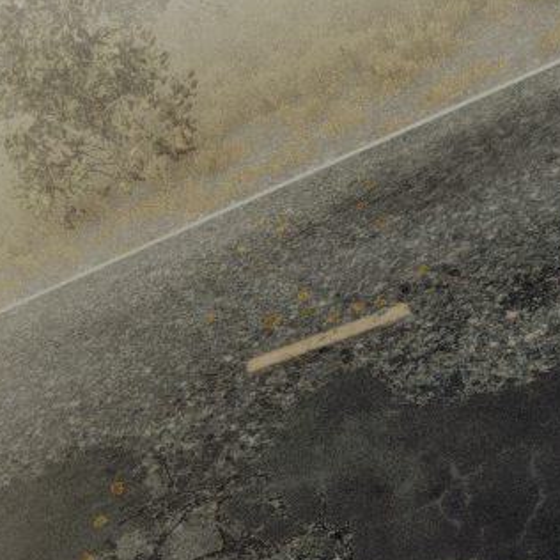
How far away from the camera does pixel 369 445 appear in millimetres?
4075

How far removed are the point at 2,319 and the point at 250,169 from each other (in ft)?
14.9

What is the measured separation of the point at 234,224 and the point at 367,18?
7072mm

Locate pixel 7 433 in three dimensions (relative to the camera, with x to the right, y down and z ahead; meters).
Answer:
(-3.05, 1.71, 5.96)

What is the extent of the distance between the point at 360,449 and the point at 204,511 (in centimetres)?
130

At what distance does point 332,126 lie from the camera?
9.17 metres

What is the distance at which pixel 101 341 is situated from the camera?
22.1 feet

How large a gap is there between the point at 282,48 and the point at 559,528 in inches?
467

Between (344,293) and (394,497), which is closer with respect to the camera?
(394,497)

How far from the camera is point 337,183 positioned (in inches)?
297

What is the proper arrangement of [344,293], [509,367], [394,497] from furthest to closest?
[344,293] → [509,367] → [394,497]

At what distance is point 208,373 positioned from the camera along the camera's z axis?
5.43 metres

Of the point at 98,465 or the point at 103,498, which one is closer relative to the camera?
the point at 103,498

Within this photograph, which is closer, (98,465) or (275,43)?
(98,465)

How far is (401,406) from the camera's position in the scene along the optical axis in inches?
167

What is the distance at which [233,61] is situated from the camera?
532 inches

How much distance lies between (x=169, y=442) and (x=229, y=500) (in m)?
0.99

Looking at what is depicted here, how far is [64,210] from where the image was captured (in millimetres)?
11373

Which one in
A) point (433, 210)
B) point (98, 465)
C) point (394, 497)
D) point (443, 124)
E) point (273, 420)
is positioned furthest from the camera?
point (443, 124)

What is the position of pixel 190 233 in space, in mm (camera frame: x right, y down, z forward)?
(-1298, -617, 8251)

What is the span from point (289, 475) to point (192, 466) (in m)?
0.92

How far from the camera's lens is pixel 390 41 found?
11.1 metres

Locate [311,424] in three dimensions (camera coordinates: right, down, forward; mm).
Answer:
(242, 1168, 4436)
